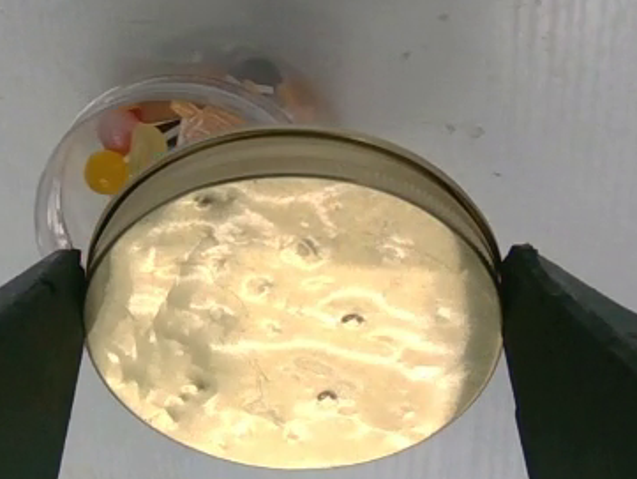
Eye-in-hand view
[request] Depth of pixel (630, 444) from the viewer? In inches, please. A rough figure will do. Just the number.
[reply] 4
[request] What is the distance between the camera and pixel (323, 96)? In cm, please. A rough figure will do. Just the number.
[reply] 25
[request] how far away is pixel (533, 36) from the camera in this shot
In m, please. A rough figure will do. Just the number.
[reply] 0.24
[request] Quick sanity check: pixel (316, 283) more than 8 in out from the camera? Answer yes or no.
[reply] No.
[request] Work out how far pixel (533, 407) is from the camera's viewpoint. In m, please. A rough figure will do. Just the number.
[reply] 0.13
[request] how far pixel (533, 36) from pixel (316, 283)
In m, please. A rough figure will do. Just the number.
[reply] 0.13
